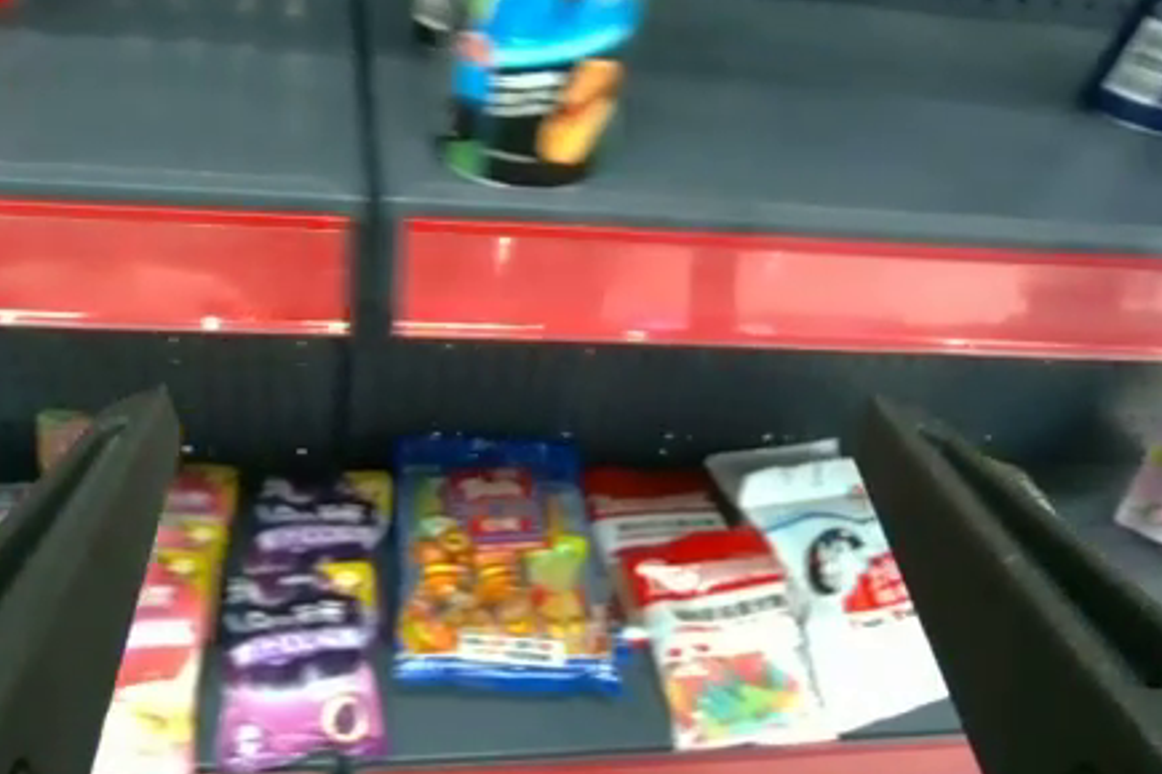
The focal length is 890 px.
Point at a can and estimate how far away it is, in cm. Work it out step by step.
Location: (554, 14)
Edges: (449, 48), (617, 91)
Size in pixels = √((617 − 449)² + (91 − 48)²) = 173 px
Real size ≈ 5.8 cm
Distance from the camera = focal length × real size ÷ size in pixels = 890 × 5.8 ÷ 173 = 29.8 cm
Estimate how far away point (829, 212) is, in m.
0.33
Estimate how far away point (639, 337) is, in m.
0.31
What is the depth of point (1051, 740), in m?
0.09
